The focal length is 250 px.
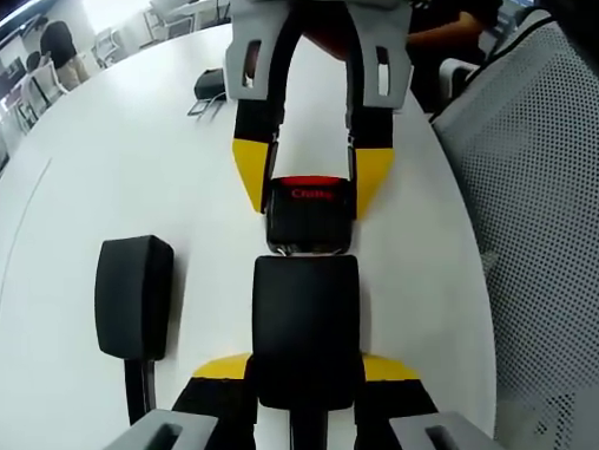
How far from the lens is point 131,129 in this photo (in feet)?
0.777

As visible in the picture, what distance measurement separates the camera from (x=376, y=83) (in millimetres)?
112

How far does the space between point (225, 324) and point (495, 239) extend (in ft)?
0.666

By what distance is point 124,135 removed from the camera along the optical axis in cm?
23.3

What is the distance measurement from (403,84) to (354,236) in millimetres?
97

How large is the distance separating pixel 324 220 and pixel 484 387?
0.497 ft

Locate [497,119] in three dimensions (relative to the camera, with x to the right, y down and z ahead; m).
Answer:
(0.163, -0.090, 0.146)

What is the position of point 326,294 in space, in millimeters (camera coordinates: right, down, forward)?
(12, 31, 106)

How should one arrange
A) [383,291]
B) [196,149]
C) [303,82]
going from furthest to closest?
[303,82], [196,149], [383,291]

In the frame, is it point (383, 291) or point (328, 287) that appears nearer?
point (328, 287)

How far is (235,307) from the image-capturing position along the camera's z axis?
0.136m

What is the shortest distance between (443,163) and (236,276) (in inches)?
7.33

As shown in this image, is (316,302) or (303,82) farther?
(303,82)

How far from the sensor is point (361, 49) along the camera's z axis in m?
0.103

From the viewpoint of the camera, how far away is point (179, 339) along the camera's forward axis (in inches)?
5.01

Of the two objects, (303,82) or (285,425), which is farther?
(303,82)

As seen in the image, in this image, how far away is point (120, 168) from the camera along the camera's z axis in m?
0.204

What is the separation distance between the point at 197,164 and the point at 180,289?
10.5 centimetres

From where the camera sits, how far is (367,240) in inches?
6.03

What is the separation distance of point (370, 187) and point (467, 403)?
0.150m

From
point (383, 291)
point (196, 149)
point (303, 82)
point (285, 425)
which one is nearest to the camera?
point (285, 425)

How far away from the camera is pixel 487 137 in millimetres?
159

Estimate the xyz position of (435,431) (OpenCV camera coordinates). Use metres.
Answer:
(0.037, 0.056, 0.043)
